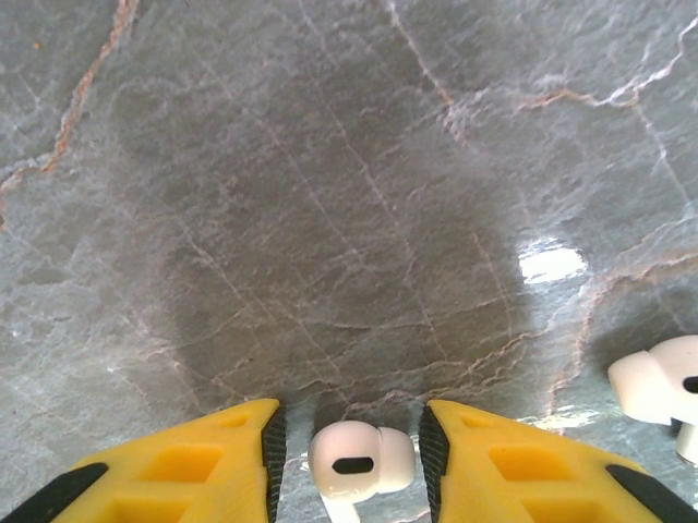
How far does the camera sit from the white earbud located at (358, 463)? (in mm)
83 millimeters
How far does the camera sit from the point at (34, 341)? (in mm)
89 millimeters
How far does the camera sit from the point at (281, 498)? (in mm)
104 millimeters
How far does the camera sit from the point at (436, 84)? (in mm)
66 millimeters
How far does the camera sit from the point at (638, 147)? (in mm)
68 millimeters
How far does the camera sit from the point at (297, 502)? (in mm)
104 millimeters
In three-dimensional space, how far apart are the white earbud located at (358, 463) and the point at (34, 341)? (in mm)
72 millimeters
Taking 100 millimeters as the threshold, is the point at (322, 41) beyond it from the camera? Yes or no?
no
